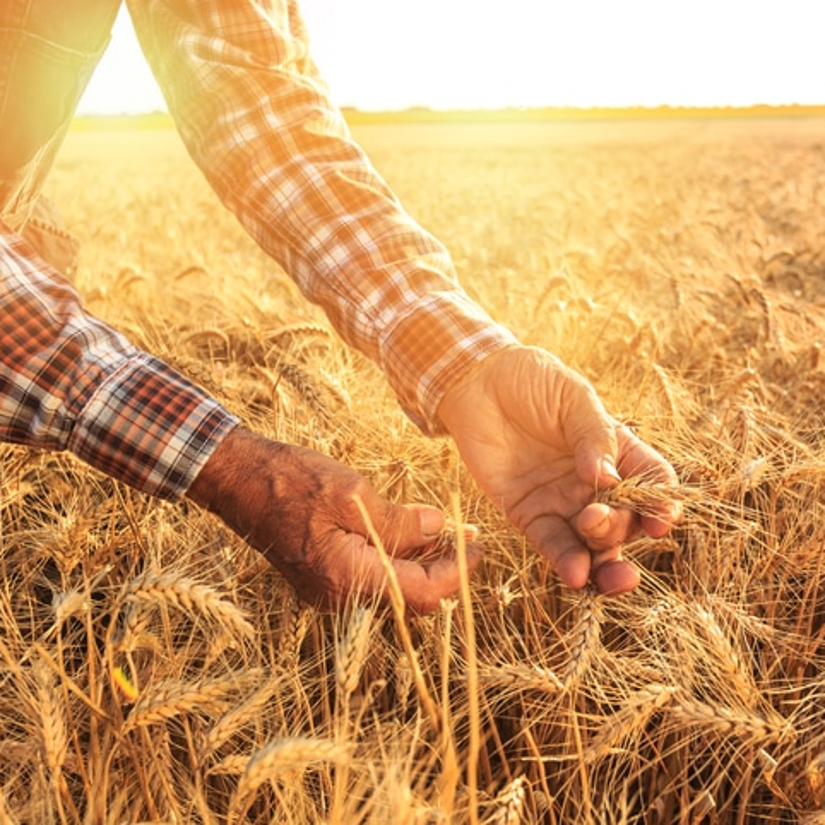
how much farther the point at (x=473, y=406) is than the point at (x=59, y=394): 13 centimetres
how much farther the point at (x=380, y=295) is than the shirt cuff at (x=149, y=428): 17 centimetres
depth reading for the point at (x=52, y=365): 56 centimetres
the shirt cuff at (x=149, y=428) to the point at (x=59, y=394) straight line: 6 centimetres
